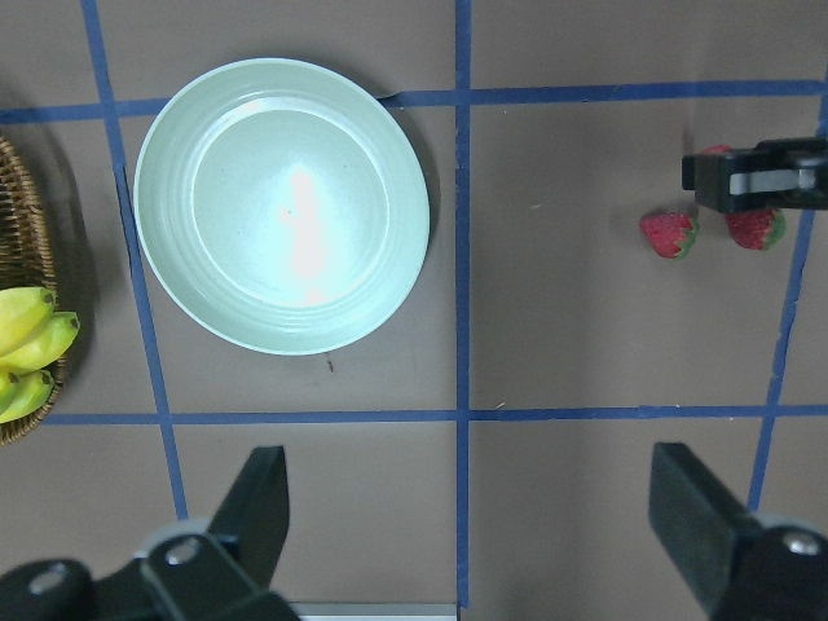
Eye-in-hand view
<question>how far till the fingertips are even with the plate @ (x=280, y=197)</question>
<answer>approximately 10.7 in</answer>
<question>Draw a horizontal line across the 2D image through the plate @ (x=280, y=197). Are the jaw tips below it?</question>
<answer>yes</answer>
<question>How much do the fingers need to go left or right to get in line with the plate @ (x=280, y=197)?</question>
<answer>left by 4.6 in</answer>
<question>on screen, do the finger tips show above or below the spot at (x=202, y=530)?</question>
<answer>above</answer>
